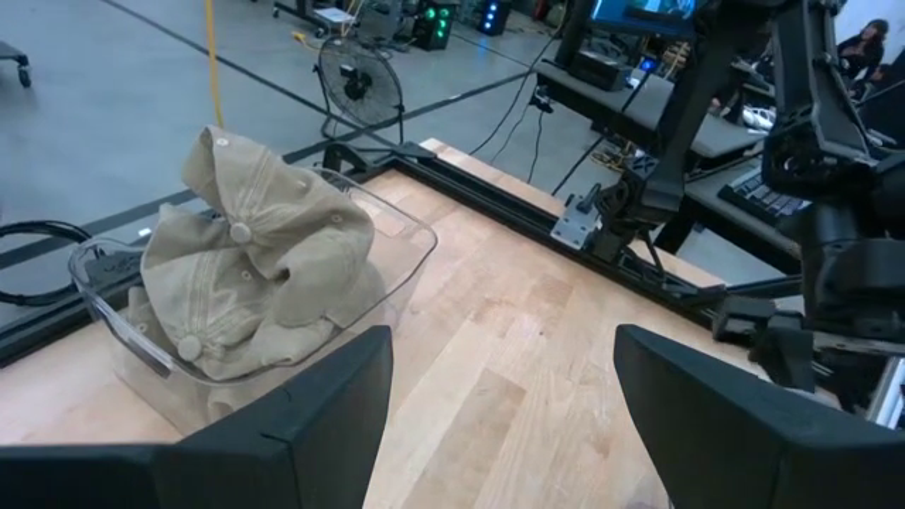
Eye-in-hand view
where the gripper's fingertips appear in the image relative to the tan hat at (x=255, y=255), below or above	below
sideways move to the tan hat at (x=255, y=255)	left by 16.7cm
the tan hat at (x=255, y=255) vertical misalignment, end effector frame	down by 6.3cm
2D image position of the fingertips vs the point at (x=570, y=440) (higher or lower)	higher
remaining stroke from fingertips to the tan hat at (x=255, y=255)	23.8cm
